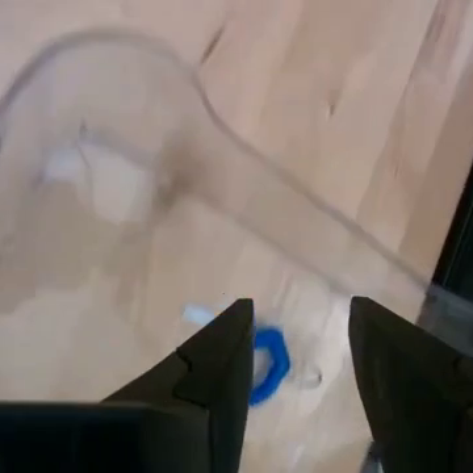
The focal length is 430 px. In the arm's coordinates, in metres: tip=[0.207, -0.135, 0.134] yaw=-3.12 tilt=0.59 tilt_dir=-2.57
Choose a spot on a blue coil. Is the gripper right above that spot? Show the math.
Blue coil: at (266, 361)
Where the gripper would land: (139, 265)
Gap right in the picture ≈ 0.078 m
Gap up in the picture ≈ -0.065 m
Picture right, in the arm's axes = (cos(yaw), sin(yaw)) = (cos(-3.12), sin(-3.12)) = (-1.000, -0.022)
Picture up, in the arm's axes = (-sin(yaw), cos(yaw)) = (0.022, -1.000)
Move = gap right × picture right + gap up × picture up = 0.078 × (-1.000, -0.022) + (-0.065) × (0.022, -1.000) = (-0.079, 0.063) m
Goal = tip + move = (0.207, -0.135) + (-0.079, 0.063) = (0.128, -0.072) m
Distance to move = √((-0.079)² + 0.063²) = 0.101 m
Lined up (within 0.02 m)? 0.101 ≥ 0.02, so no
